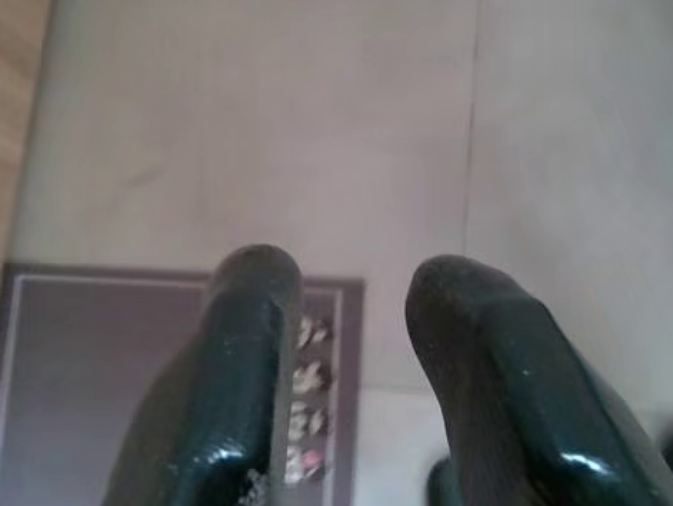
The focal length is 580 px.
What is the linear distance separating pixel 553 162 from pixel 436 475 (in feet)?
1.246

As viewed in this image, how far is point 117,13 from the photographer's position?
0.789 m

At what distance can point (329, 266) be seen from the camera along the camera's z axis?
66.8 centimetres

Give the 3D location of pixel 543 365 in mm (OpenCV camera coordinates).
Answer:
(23, 12, 64)

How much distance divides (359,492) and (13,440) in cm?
39.5

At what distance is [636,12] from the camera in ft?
2.521

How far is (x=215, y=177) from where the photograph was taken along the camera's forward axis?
721mm

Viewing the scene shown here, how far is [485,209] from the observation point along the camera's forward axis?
67.1 centimetres

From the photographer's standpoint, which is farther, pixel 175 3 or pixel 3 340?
pixel 175 3

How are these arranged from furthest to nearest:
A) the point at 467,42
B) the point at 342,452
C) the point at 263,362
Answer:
the point at 467,42 → the point at 342,452 → the point at 263,362

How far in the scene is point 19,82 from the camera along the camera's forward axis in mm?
676

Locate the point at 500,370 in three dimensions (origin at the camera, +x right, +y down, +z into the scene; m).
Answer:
(0.018, 0.013, 0.065)

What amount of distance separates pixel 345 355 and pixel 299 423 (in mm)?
89

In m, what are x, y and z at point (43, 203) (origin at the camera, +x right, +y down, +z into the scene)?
(-0.375, -0.063, 0.723)

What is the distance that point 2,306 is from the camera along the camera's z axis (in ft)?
2.210

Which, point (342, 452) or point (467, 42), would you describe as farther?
point (467, 42)

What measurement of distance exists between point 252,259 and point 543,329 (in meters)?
0.042

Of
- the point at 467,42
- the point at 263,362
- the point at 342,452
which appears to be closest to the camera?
the point at 263,362

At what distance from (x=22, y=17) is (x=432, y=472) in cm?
70.4

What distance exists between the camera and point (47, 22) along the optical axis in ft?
2.562

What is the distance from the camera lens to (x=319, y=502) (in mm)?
618

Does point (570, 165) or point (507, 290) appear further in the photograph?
point (570, 165)

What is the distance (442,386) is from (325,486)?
0.580m
